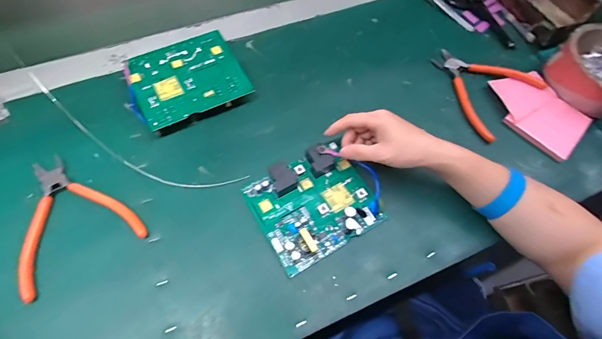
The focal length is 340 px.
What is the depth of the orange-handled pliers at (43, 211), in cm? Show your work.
Edge pixels: (18, 293), (144, 223)
Physical span parallel to the image plane: about 15.6 cm
Span in pixels = sqrt((144 - 18)^2 + (293 - 223)^2) = 144 px
Distance = focal length * physical span / span in pixels = 340 * 15.6 / 144 = 36.8 cm
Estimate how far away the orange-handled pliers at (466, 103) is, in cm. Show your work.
Edge pixels: (431, 60), (547, 87)
Physical span parallel to the image plane: about 16.9 cm
Span in pixels = sqrt((547 - 431)^2 + (87 - 60)^2) = 119 px
Distance = focal length * physical span / span in pixels = 340 * 16.9 / 119 = 48.3 cm
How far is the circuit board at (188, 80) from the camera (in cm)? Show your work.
Edge pixels: (130, 101), (237, 58)
Physical span parallel to the image plane: about 14.9 cm
Span in pixels = sqrt((237 - 130)^2 + (101 - 58)^2) = 115 px
Distance = focal length * physical span / span in pixels = 340 * 14.9 / 115 = 44.1 cm
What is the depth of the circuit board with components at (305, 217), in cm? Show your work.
Edge pixels: (263, 233), (359, 173)
Physical span parallel to the image plane: about 12.6 cm
Span in pixels = sqrt((359 - 263)^2 + (233 - 173)^2) = 113 px
Distance = focal length * physical span / span in pixels = 340 * 12.6 / 113 = 37.9 cm
